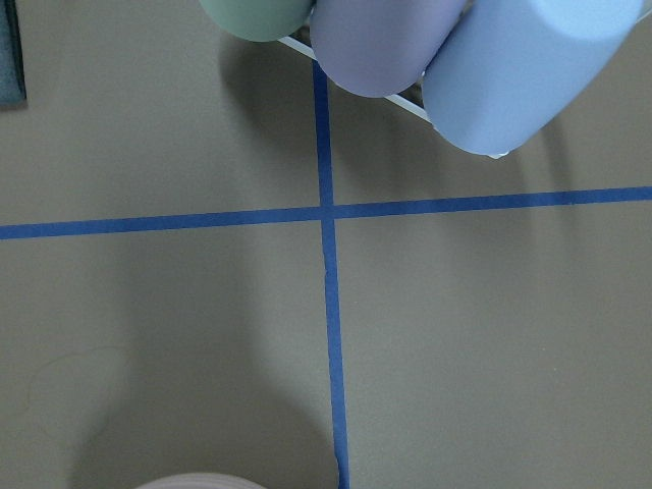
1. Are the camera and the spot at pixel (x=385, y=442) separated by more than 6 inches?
yep
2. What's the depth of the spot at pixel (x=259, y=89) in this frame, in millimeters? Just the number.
348
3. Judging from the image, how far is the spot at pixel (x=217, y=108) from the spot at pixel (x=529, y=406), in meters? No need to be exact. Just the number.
0.32
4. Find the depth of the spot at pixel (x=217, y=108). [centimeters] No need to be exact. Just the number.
35
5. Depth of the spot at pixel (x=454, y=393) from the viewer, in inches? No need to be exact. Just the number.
14
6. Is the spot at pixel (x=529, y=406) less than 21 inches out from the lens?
yep
